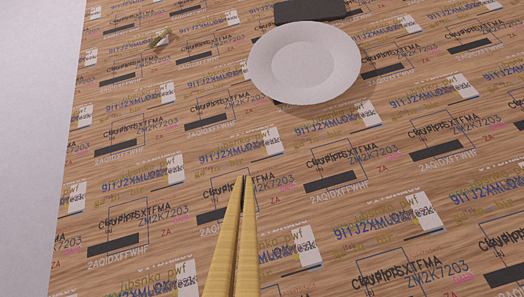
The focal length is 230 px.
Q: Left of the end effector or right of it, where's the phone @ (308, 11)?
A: right
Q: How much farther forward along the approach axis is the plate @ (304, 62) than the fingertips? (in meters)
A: 0.307 m
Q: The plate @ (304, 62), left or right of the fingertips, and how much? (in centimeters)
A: 9.0 cm to the right
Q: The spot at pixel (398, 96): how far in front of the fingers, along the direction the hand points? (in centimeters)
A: 23.0 cm
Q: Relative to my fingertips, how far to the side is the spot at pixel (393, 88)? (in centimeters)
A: 22.8 cm to the right
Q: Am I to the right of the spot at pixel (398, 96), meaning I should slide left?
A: nope
